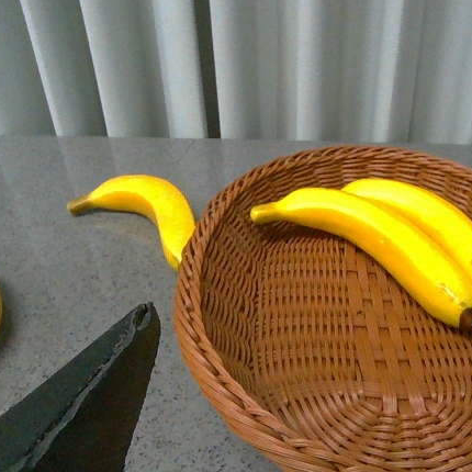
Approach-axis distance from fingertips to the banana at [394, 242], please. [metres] 0.199
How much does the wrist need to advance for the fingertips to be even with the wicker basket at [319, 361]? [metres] 0.115
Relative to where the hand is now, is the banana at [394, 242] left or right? right
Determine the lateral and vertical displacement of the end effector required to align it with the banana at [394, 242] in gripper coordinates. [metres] 0.072 right, 0.114 down
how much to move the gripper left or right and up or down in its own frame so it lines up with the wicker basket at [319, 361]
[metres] 0.012 right, 0.147 down
